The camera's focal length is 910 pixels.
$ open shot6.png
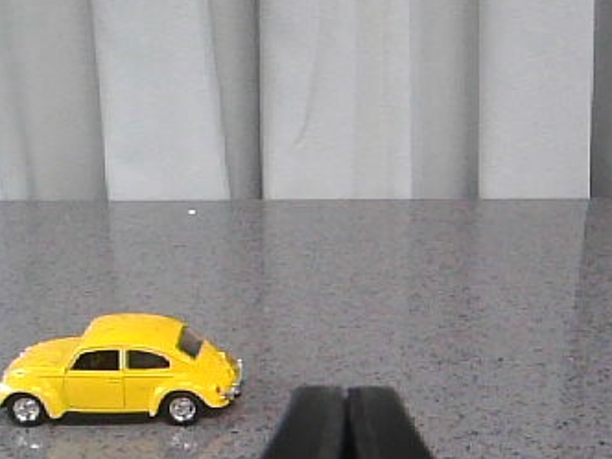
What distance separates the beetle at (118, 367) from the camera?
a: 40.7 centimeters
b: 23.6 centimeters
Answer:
a
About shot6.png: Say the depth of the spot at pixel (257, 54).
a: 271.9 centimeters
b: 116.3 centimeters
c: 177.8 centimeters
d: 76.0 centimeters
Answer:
d
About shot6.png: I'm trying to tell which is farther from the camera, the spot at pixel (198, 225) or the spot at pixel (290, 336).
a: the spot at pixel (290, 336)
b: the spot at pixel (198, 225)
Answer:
b
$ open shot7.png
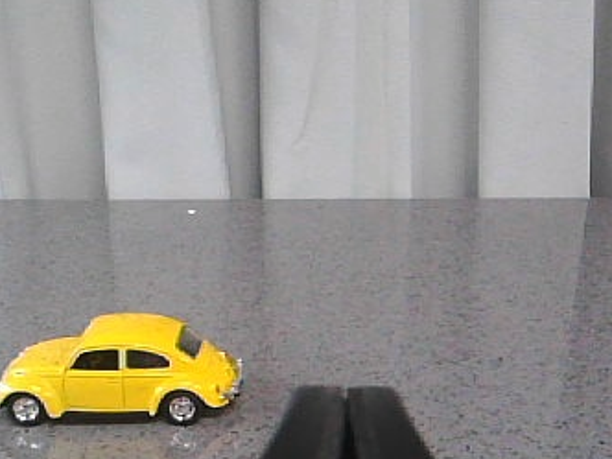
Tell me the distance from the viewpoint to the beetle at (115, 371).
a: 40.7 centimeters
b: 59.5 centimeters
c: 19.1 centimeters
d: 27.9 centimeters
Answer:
a
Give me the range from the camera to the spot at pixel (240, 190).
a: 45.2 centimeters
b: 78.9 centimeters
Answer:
b
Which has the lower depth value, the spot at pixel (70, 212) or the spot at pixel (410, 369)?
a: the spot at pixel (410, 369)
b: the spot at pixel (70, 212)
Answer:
a
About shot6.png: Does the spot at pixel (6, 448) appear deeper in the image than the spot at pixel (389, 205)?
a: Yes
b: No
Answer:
b
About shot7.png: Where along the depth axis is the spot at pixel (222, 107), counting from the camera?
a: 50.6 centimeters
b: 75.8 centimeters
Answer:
b
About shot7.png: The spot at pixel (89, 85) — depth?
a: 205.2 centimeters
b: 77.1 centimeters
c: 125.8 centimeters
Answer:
b
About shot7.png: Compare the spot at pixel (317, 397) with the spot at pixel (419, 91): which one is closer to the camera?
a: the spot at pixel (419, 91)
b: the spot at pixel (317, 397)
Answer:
b
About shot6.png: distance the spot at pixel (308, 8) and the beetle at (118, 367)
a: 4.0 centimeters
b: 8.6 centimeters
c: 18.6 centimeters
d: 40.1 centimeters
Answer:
d
